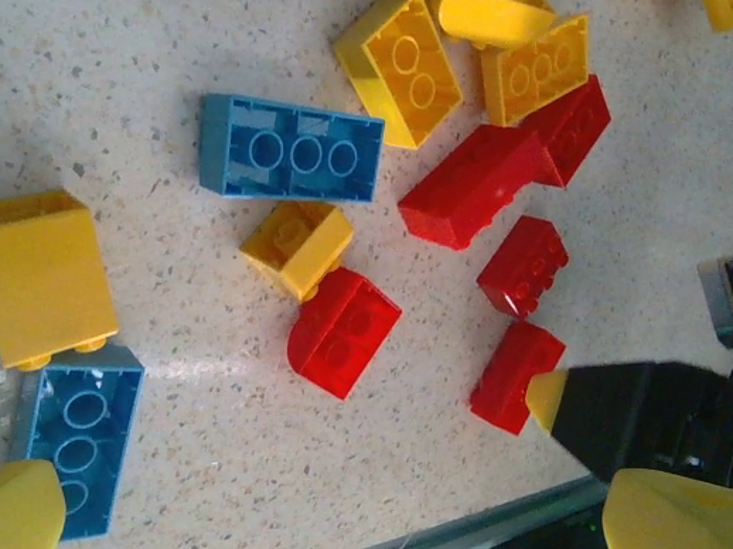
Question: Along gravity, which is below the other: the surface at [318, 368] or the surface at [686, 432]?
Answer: the surface at [318, 368]

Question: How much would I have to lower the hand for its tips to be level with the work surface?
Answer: ~0.126 m

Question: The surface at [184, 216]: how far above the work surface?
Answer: ~0.000 m

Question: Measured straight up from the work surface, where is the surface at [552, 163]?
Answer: ~0.024 m

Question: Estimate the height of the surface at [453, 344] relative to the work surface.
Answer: ~0.000 m

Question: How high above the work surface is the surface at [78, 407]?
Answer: ~0.017 m

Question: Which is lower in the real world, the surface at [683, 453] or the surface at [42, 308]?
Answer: the surface at [42, 308]

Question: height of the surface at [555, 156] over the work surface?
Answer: ~0.022 m

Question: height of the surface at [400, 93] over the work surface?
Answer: ~0.022 m

